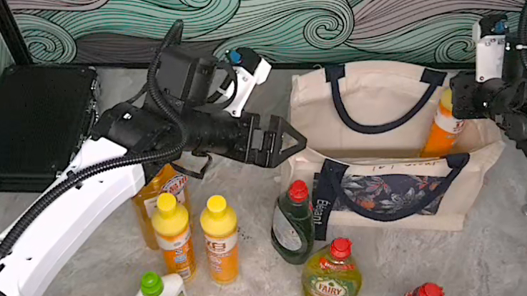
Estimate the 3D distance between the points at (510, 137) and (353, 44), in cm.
66.8
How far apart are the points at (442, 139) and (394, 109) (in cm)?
10.2
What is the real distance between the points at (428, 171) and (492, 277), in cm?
23.2
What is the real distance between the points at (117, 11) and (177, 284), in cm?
65.3
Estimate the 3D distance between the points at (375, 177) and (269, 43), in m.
0.486
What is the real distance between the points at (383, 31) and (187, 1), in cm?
45.6
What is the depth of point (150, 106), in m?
0.600
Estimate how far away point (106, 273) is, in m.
0.912
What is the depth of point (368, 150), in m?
0.991
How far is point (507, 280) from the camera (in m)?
0.903
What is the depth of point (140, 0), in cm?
114.8
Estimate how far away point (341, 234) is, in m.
0.959
